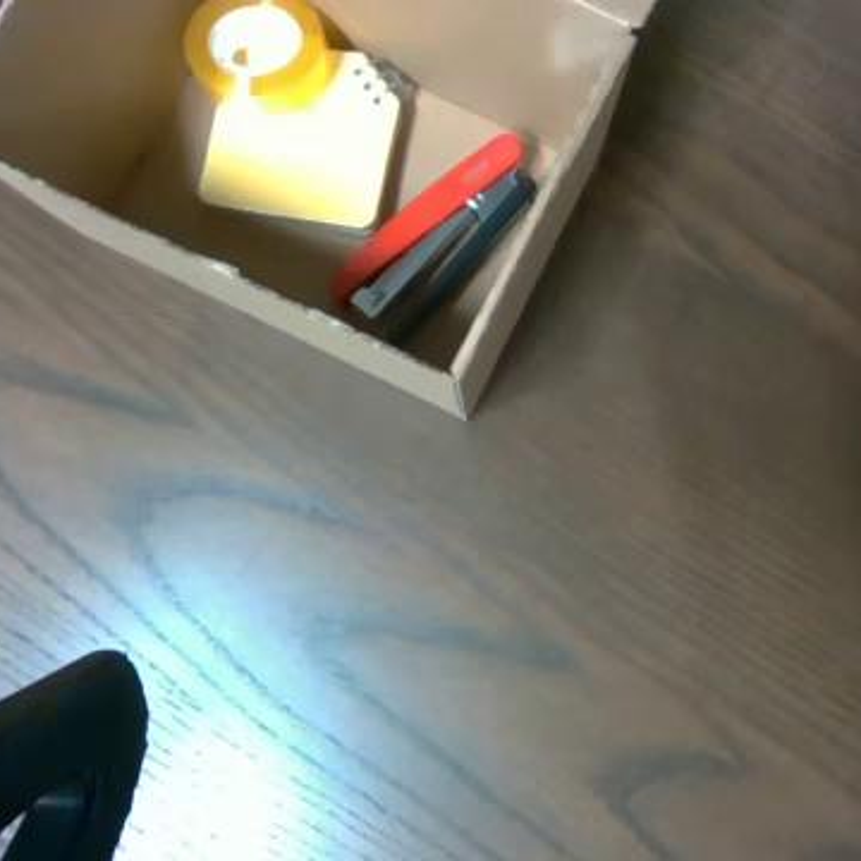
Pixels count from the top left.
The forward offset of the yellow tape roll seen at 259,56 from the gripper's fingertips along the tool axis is 11.7 inches.
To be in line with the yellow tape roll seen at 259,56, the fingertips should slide 4.3 inches left.
